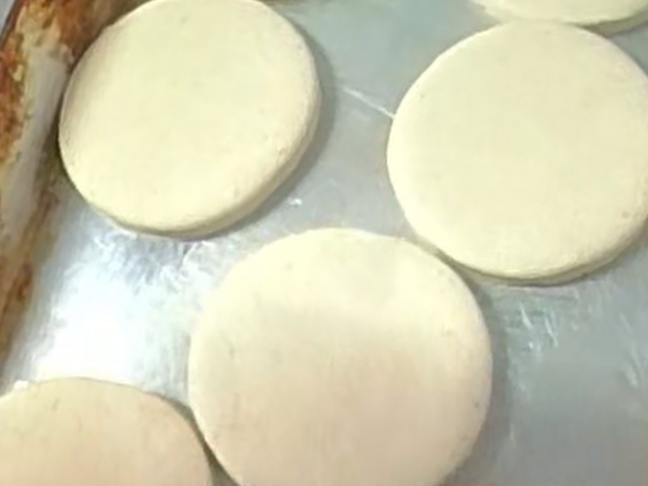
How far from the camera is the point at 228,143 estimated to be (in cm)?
40.4

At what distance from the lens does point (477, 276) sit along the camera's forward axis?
1.219ft

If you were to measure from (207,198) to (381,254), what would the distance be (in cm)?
6.9

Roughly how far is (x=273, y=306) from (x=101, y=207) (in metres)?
0.082

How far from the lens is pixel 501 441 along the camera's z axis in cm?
36.0

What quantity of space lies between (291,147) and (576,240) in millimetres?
111

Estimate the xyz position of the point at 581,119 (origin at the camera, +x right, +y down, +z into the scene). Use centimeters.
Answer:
(9.5, -4.6, 38.8)

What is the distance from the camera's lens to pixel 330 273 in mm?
374

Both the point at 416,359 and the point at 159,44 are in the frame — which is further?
the point at 159,44

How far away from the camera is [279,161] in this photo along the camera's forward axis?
1.307 feet

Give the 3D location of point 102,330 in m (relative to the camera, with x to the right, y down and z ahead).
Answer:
(-0.080, 0.032, 0.405)

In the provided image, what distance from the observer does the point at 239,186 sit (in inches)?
15.59

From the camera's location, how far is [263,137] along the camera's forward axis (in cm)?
40.1

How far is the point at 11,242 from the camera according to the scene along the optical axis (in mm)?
418

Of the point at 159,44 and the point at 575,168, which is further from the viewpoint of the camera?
the point at 159,44

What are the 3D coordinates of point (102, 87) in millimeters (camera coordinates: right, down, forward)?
(-86, -61, 429)

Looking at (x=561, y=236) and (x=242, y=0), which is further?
(x=242, y=0)

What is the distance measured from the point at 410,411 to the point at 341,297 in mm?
45

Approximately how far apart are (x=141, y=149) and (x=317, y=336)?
103 millimetres

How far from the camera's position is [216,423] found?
0.366m
